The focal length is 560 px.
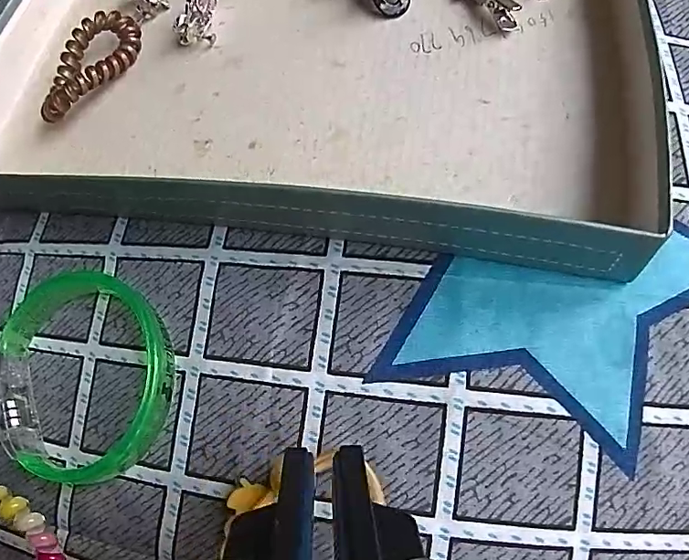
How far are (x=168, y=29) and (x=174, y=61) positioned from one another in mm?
24

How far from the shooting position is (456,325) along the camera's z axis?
17.4cm

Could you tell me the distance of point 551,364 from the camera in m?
0.16

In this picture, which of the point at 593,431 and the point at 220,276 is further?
the point at 220,276

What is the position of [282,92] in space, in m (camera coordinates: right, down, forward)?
(-0.024, -0.074, 0.212)

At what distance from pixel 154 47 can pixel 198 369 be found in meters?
0.15

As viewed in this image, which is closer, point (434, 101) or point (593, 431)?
point (593, 431)

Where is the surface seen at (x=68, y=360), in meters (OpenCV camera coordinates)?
(-0.104, 0.029, 0.192)

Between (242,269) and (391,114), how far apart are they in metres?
0.08

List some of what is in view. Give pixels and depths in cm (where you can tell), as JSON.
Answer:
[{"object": "green bangle", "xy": [84, 376]}, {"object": "green-walled tray", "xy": [294, 208], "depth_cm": 17.1}]

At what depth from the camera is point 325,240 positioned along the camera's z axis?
7.54 inches

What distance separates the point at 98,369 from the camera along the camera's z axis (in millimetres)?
189

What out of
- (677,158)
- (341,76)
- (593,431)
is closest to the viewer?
(593,431)

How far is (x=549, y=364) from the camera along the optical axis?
0.540 ft

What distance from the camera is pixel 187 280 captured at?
19.4 centimetres

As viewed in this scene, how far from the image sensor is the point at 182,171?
20.8 centimetres

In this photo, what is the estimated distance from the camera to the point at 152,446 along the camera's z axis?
17.6 centimetres

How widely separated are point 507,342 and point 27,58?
272 mm
